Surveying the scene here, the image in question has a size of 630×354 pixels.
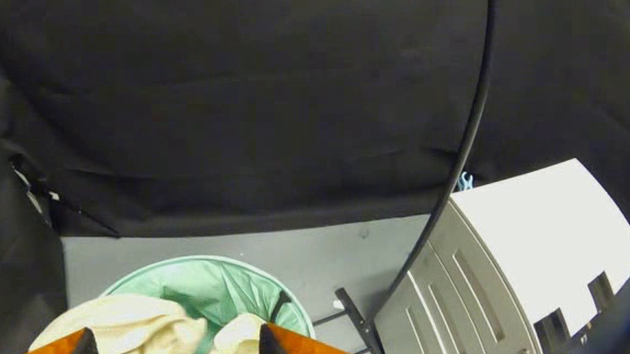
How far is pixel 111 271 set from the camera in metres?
0.909

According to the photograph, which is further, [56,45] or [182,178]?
[182,178]

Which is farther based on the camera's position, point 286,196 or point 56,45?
point 286,196

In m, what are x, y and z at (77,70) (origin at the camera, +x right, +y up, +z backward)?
(-0.507, 0.281, -0.614)

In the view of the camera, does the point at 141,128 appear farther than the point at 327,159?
No

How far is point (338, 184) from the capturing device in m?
1.078

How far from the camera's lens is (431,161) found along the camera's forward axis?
1.121 metres

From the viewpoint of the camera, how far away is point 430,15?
78.6 centimetres

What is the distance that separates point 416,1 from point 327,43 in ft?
0.927

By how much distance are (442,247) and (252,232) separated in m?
0.648

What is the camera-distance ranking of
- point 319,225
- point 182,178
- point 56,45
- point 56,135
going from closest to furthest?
point 56,45 < point 56,135 < point 182,178 < point 319,225

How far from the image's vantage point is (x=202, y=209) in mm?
1010

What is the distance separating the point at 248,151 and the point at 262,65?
10.61 inches

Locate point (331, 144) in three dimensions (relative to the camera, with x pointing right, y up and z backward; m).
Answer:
(0.048, 0.099, -0.960)

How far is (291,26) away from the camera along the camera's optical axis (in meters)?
0.709

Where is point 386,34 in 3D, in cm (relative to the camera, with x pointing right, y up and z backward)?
(20.3, 37.5, -78.5)

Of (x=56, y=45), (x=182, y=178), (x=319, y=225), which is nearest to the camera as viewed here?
(x=56, y=45)

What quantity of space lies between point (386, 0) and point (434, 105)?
369 mm

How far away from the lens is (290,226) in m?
1.124

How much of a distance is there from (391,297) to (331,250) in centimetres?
32.2

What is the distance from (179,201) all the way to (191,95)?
0.383 m

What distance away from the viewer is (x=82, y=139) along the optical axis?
73.7 centimetres

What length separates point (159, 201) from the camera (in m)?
0.946
